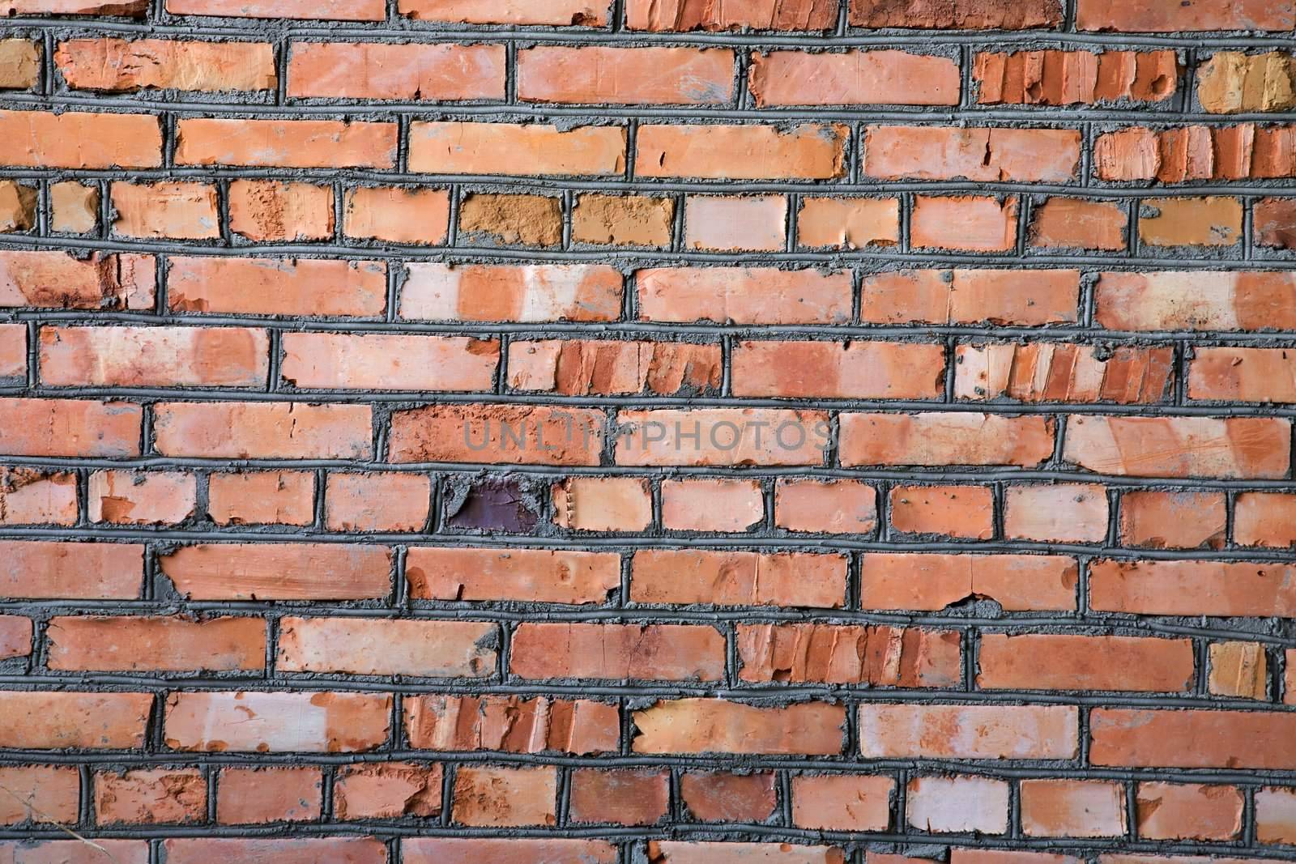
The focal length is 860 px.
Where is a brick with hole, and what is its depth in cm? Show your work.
Pixel: (512, 723)
Opposite edges: (406, 721), (619, 728)
Size in the image = √((619 - 406)² + (728 - 721)²) = 213 px
Real size ≈ 24.2 cm
Depth = focal length · real size / size in the image = 860 · 24.2 / 213 = 97.7 cm
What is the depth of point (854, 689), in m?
0.98
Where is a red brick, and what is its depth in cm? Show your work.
Pixel: (279, 572)
Opposite edges: (162, 569), (390, 569)
Size in the image = 390 - 162 = 228 px
Real size ≈ 25.8 cm
Depth = focal length · real size / size in the image = 860 · 25.8 / 228 = 97.3 cm
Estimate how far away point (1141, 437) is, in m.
0.97
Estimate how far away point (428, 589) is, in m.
0.98
